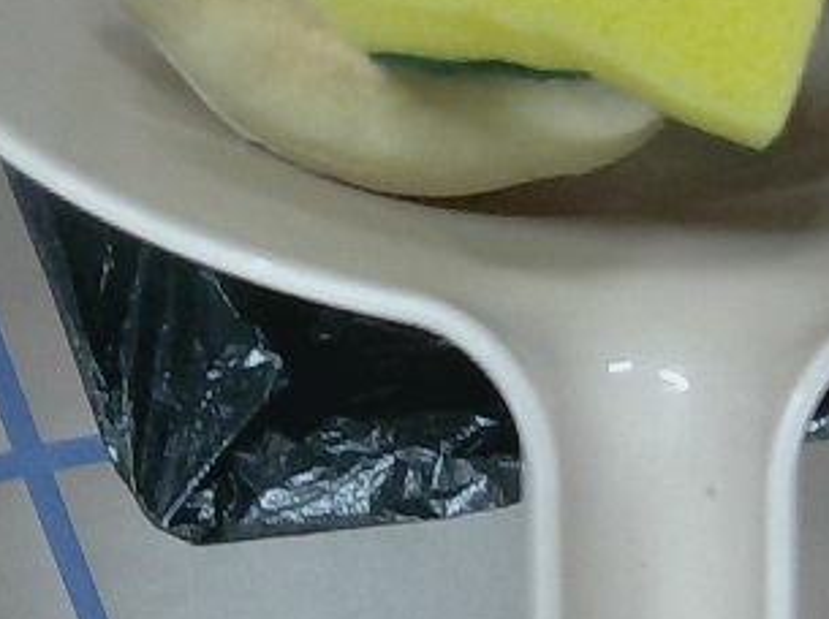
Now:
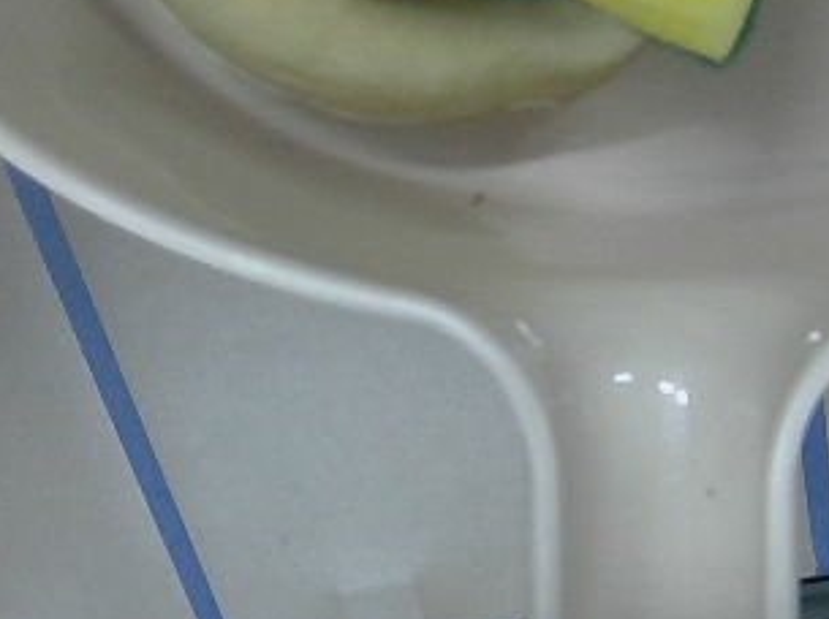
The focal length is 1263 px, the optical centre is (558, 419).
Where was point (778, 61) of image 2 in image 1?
hidden
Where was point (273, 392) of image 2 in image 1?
out of view
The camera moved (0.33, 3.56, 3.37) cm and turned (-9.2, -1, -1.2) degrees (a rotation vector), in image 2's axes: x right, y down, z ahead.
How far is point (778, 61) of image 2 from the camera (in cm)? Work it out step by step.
Same point in image 1: hidden, so can't triangulate
Depth: about 19.8 cm
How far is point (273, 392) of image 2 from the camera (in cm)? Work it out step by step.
Same point in image 1: out of view, so can't triangulate
Depth: about 43.2 cm
